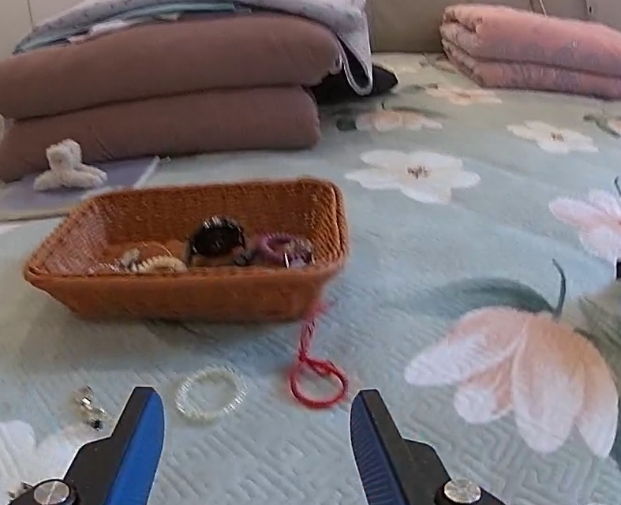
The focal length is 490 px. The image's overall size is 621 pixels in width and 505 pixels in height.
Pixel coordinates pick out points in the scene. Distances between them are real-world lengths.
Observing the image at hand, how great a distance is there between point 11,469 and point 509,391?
0.368m

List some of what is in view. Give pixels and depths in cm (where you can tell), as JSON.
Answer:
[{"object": "black watch", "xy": [216, 237], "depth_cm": 44.7}, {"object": "white bead bracelet", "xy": [212, 394]}, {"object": "pink blanket", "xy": [546, 59], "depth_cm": 118.5}, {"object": "purple bracelet", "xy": [274, 248]}, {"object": "red cord", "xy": [315, 375]}, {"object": "wicker basket", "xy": [199, 296], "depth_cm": 38.3}]

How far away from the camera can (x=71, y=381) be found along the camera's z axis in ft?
1.156

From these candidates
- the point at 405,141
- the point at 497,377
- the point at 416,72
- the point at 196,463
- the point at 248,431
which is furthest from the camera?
the point at 416,72

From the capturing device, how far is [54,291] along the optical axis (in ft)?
1.271

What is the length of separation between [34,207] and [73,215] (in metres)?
0.244

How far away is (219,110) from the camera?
0.769 metres

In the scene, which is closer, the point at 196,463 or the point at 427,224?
the point at 196,463

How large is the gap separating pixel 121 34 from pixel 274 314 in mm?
620

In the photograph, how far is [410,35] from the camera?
166.0 centimetres

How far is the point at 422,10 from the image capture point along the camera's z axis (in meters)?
1.613

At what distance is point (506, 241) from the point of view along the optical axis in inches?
20.29

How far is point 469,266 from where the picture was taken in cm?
47.3

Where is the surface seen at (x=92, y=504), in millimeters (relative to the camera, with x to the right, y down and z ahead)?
(-36, 42, 67)

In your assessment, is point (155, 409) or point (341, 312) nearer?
point (155, 409)

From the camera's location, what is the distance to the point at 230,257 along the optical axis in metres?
0.465

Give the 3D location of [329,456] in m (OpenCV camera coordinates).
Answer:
(0.014, 0.130, 0.291)

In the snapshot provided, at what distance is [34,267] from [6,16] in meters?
1.878
